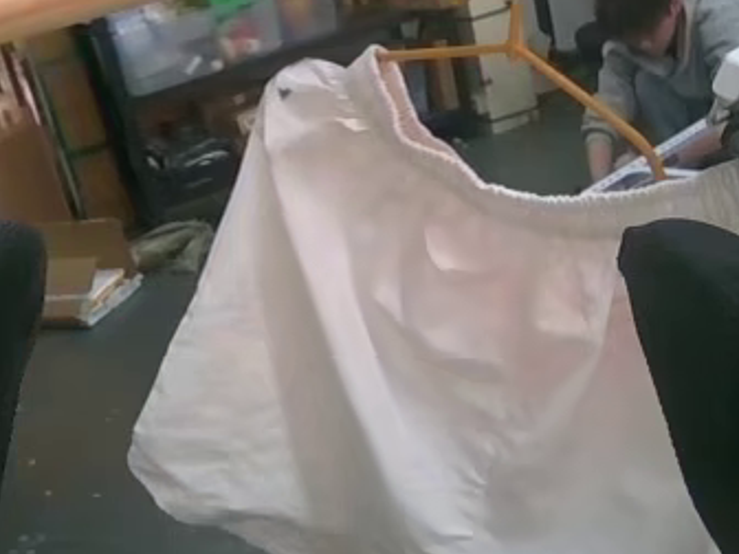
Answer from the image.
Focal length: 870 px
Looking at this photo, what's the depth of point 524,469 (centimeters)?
Approximately 44.3 cm
